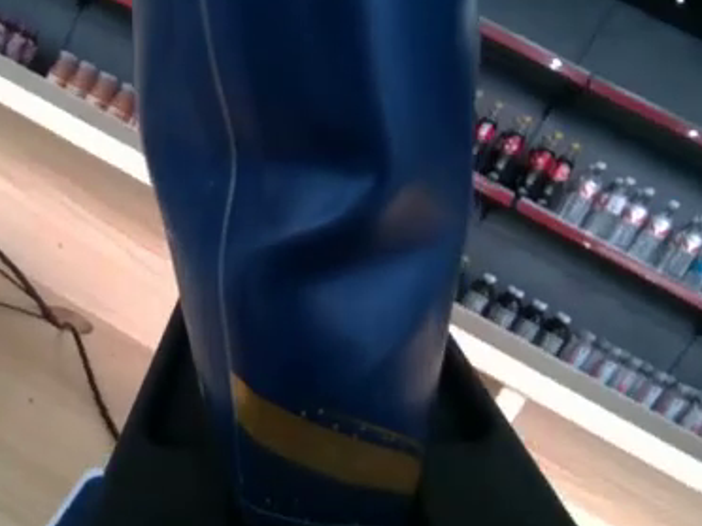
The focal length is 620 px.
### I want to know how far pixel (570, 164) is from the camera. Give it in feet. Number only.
8.3

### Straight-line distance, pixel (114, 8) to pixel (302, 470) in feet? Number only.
6.7

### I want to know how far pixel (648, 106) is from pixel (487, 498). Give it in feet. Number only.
8.7

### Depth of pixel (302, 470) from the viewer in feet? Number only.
0.2

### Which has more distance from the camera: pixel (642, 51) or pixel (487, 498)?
pixel (642, 51)

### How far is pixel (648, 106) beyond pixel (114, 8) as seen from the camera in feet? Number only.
2.1

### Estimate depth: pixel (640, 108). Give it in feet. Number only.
8.0

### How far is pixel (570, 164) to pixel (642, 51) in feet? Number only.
1.5

